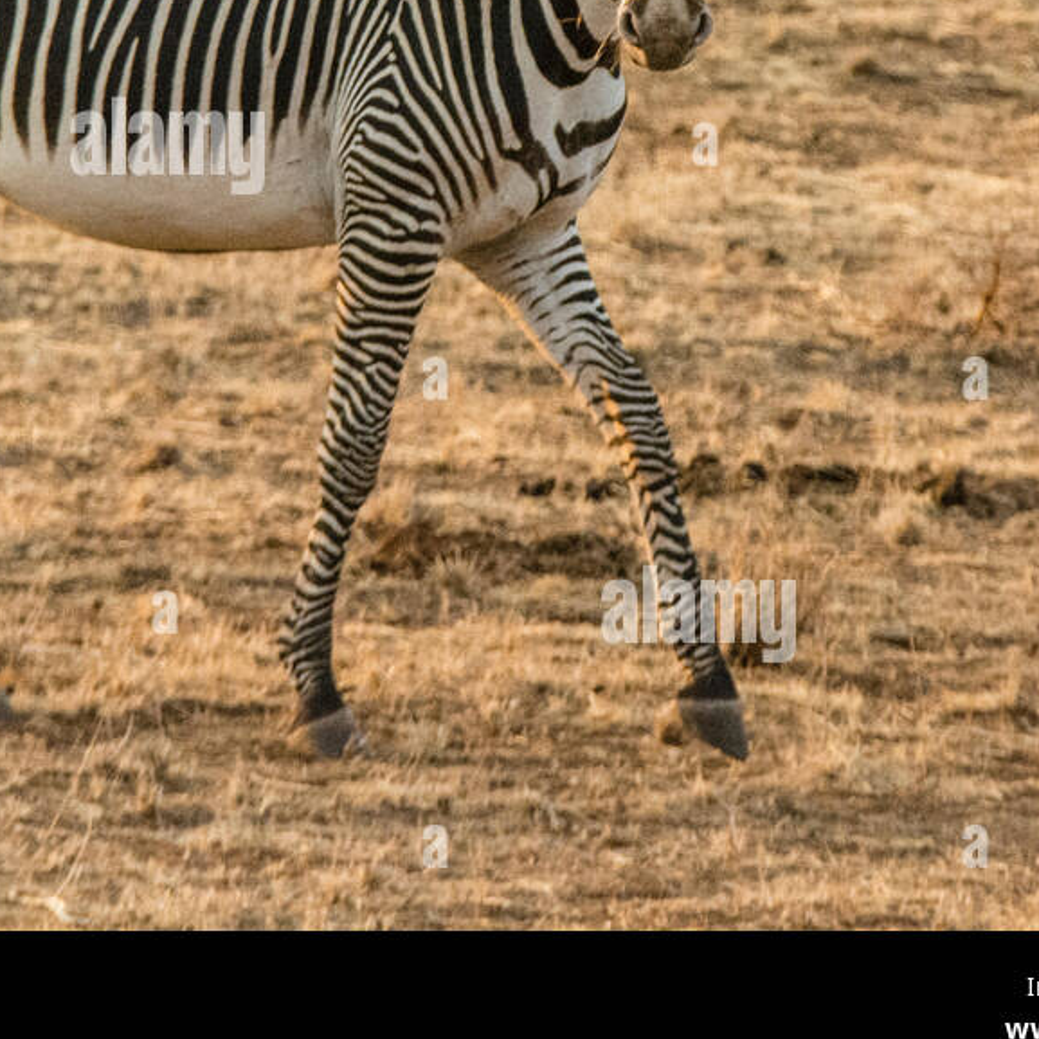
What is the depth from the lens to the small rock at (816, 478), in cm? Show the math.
Opposite edges: (781, 478), (860, 475)
True span parallel to the image plane ≈ 21.6 cm
Apparent span = √((860 - 781)² + (478 - 475)²) = 79 px
Focal length ≈ 3070 px
Distance from the camera = focal length × true span / apparent span = 3070 × 21.6 / 79 = 839.4 cm
